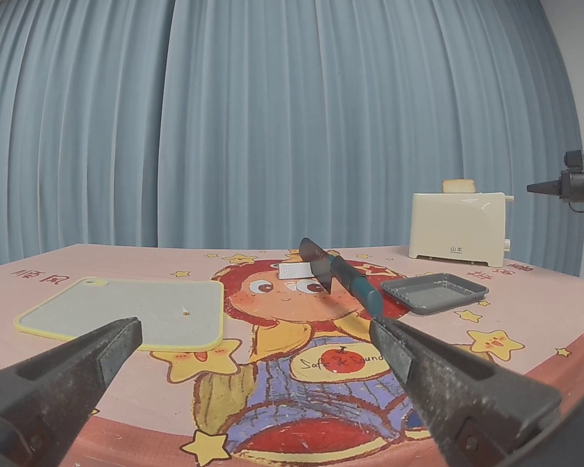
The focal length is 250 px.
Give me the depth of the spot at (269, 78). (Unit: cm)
I'd estimate 105.1 cm.
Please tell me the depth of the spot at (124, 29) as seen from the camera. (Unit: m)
About 0.894 m.
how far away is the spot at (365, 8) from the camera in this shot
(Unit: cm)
Estimated at 104.2 cm.
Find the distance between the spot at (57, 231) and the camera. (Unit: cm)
It's 104.5 cm away.
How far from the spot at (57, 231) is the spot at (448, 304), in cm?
About 173.3 cm.
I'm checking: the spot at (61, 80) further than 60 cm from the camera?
Yes.
